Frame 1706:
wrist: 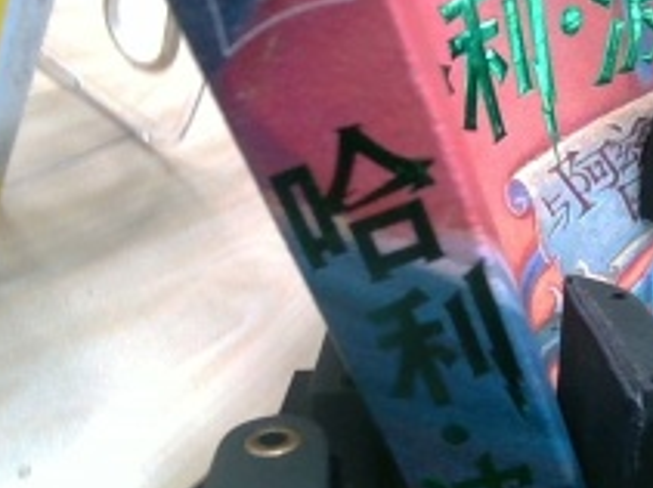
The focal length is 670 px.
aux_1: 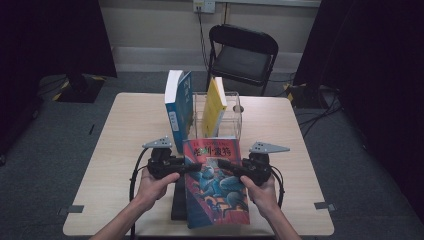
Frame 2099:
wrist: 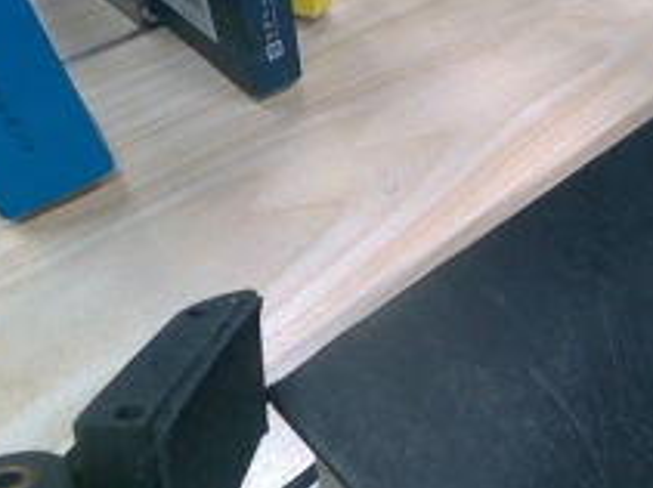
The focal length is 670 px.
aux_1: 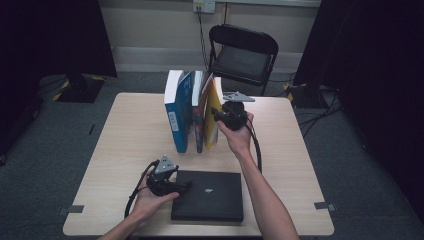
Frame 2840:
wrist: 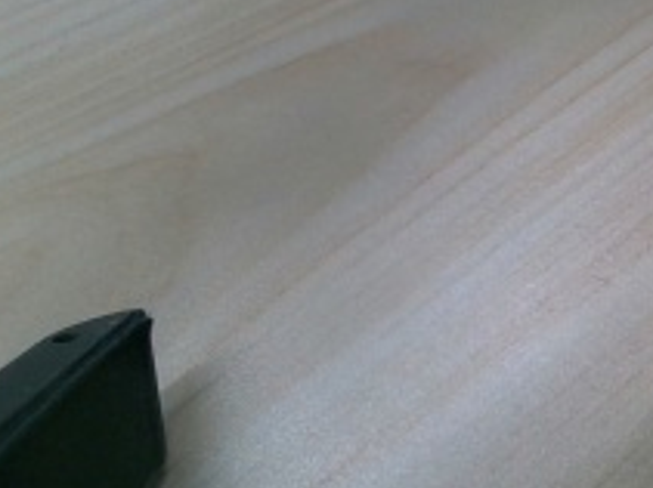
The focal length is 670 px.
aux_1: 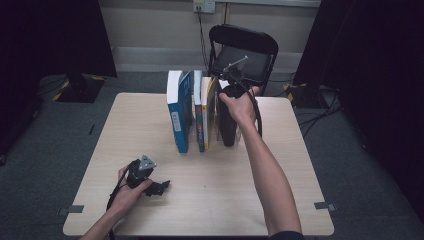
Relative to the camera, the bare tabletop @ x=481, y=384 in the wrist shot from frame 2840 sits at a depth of 4 inches.
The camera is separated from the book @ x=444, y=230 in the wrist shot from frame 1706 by 3 inches.
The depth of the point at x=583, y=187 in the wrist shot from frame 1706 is 5 inches.
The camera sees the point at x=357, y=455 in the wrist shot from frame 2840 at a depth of 4 inches.
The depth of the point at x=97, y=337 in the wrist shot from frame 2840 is 3 inches.
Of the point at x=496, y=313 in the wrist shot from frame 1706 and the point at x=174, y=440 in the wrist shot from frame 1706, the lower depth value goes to the point at x=496, y=313 in the wrist shot from frame 1706.
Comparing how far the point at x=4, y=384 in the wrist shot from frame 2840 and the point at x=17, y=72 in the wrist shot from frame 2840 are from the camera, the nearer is the point at x=4, y=384 in the wrist shot from frame 2840.
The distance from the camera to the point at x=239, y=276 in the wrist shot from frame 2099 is 6 inches.
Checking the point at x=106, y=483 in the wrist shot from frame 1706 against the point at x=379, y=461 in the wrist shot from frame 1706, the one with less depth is the point at x=379, y=461 in the wrist shot from frame 1706.
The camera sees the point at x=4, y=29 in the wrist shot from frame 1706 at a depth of 8 inches.
